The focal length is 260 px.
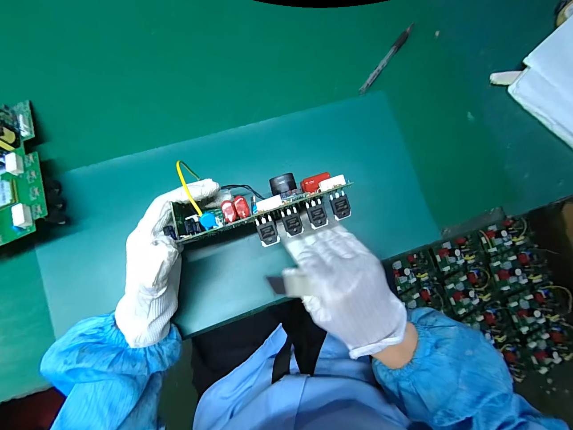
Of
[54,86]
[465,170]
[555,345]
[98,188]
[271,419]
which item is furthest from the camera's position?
[555,345]

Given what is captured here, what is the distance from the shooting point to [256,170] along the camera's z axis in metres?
0.375

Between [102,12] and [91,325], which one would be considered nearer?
[91,325]

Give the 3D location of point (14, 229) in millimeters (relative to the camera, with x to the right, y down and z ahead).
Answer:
(-263, 14, 250)

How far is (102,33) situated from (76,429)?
608 mm

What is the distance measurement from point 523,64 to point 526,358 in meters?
0.869

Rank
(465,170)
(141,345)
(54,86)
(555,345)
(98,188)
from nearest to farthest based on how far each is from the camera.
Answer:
(141,345)
(98,188)
(465,170)
(54,86)
(555,345)

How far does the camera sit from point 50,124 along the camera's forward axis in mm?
478

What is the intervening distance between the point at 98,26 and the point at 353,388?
729 mm

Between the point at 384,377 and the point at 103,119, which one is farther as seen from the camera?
the point at 103,119

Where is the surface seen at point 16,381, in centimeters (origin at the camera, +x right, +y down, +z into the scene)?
(-29.8, 18.3, 28.5)

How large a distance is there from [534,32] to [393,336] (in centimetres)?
48.9

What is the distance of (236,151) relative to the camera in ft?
1.194

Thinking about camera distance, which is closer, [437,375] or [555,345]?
[437,375]

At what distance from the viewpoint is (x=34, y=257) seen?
0.968 feet

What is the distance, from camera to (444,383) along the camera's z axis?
9.64 inches

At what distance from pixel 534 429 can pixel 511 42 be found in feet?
1.587

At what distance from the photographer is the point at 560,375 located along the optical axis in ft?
2.562

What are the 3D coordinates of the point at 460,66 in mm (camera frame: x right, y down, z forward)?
(251, -215, 372)

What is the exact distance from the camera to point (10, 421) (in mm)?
513

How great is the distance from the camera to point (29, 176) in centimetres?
27.6

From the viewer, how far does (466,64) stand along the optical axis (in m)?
0.372

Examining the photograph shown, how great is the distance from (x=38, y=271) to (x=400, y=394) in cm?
42.2
